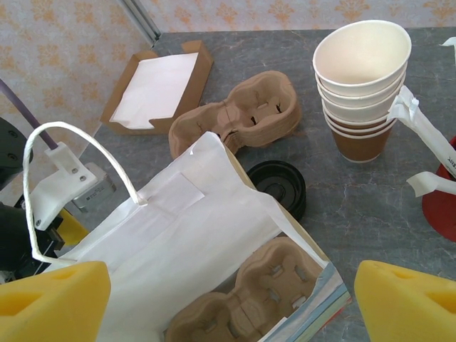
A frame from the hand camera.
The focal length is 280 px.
Q: Interpolating halfway from the loose black lid located at (279, 187) toward the red cup located at (442, 206), is the new point to the left or right of where you started?
[A] right [B] left
A: A
Q: For the slowest grab of the red cup located at (442, 206), should the gripper parked at the right or left edge of the picture be used?
[A] left [B] right
A: A
